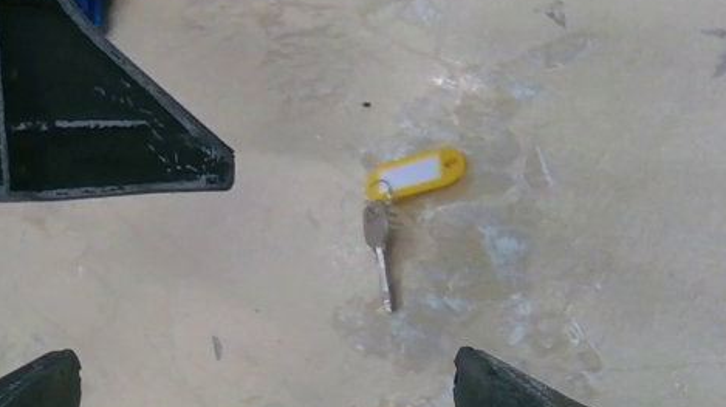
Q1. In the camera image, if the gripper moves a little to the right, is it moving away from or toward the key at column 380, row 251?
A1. toward

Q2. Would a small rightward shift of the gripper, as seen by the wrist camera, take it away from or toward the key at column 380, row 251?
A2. toward

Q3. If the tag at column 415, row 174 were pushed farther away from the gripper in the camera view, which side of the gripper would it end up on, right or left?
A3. right

